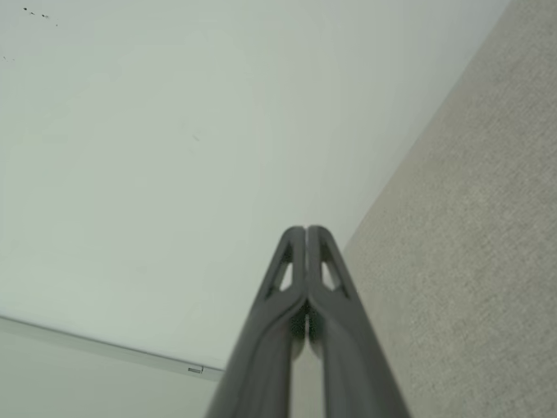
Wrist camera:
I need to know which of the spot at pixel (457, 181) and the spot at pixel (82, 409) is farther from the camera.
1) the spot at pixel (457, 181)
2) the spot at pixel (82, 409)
2
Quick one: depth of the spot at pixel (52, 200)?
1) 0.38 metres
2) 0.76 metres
2
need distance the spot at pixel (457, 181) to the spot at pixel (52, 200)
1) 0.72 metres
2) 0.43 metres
1
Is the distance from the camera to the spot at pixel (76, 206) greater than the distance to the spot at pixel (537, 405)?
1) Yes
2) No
1
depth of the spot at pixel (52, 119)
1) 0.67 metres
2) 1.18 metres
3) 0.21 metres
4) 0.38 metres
1
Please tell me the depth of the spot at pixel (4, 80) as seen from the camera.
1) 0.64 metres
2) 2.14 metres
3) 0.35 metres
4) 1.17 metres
1
